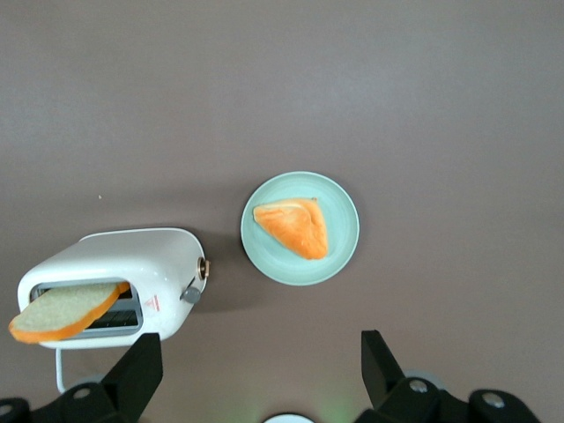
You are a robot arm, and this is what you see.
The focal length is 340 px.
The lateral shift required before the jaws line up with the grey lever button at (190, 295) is 13 cm left.
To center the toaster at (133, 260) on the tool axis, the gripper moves 20 cm left and 5 cm down.
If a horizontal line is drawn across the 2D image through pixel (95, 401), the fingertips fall above it.
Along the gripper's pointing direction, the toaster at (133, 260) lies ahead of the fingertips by 30 cm.
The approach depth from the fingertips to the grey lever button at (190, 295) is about 31 cm.
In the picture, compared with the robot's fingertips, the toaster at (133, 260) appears higher.
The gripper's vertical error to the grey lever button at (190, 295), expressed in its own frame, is 10 cm down.
